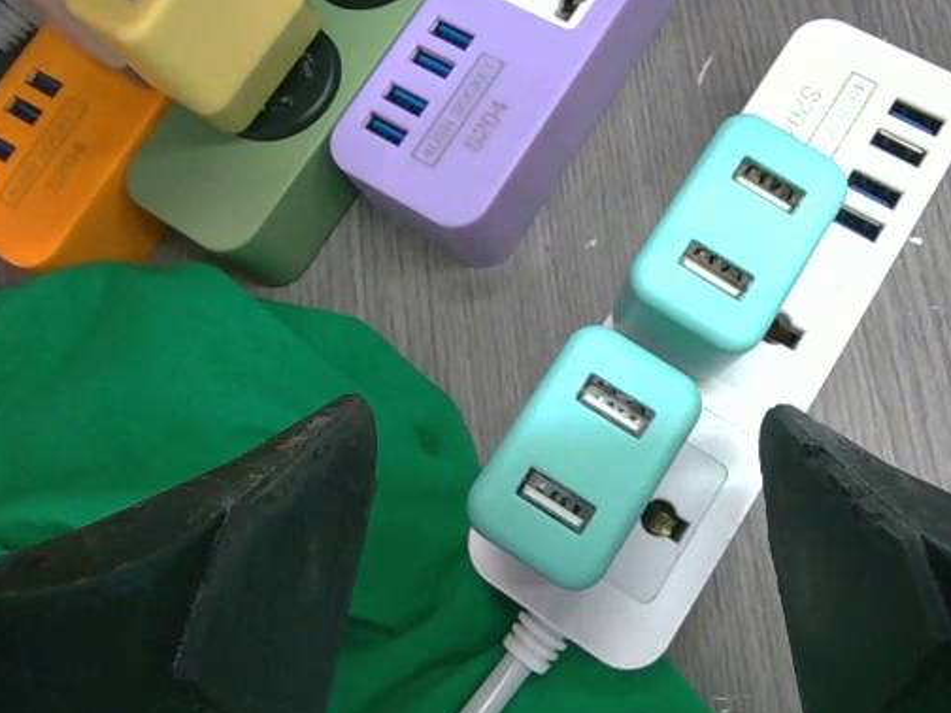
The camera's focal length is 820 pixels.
Reading the photo right to left like a line of Arabic text, do you come to the white power strip at (x=899, y=87) before or after the photo's centre? before
Would a gripper nudging the white power strip at (x=899, y=87) straight to the image's closest side edge push it left or right? right
